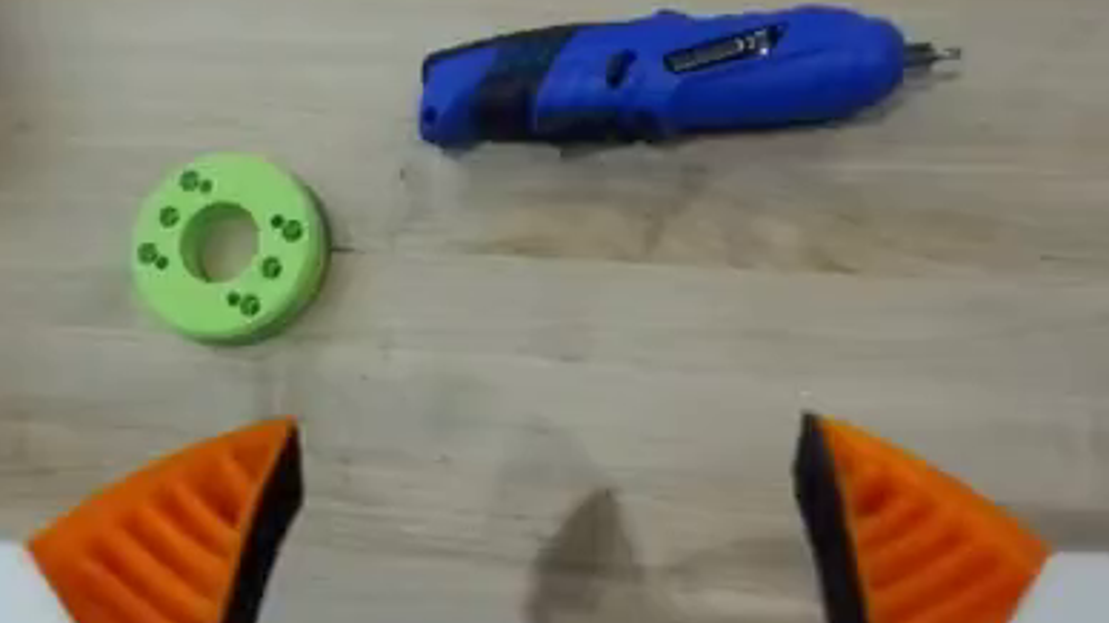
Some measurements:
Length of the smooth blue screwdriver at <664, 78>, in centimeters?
I'd put the smooth blue screwdriver at <664, 78> at 23 cm.
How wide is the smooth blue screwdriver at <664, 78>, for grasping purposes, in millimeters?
Probably around 51 mm.
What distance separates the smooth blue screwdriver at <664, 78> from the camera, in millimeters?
Estimated at 432 mm.
